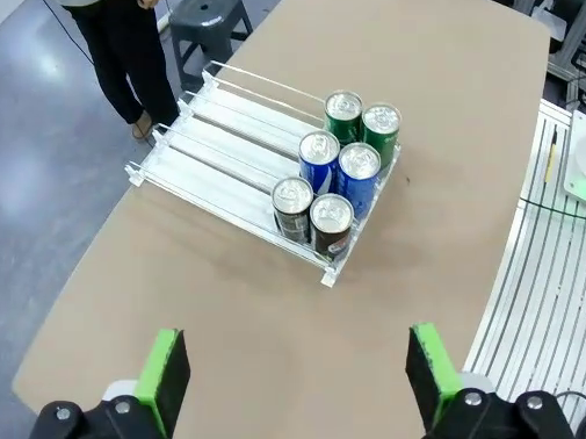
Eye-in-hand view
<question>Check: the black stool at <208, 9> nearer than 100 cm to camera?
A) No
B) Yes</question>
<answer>A</answer>
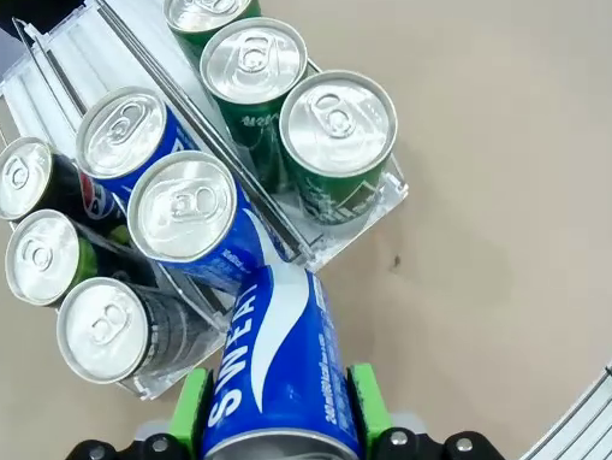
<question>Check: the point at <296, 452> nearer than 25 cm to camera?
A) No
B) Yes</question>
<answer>B</answer>
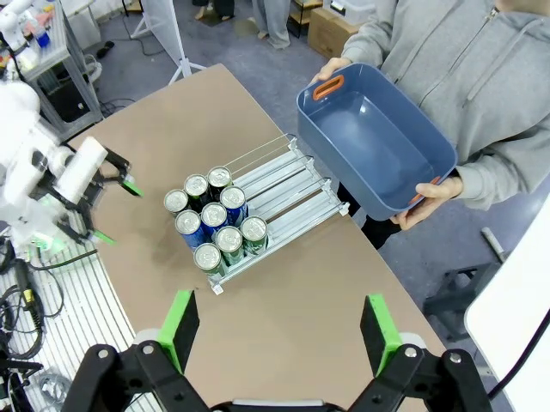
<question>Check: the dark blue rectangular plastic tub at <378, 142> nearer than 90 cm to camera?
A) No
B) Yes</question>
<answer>B</answer>
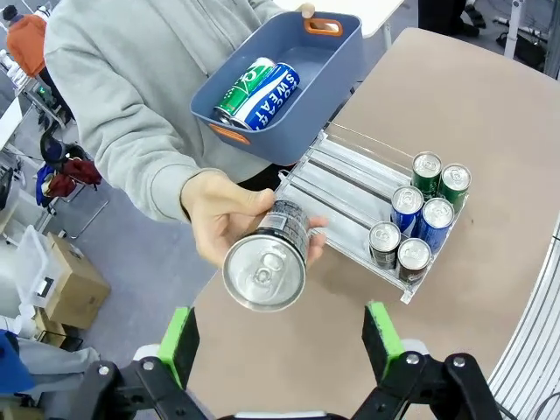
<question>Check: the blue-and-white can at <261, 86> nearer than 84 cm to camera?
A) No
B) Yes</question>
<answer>B</answer>
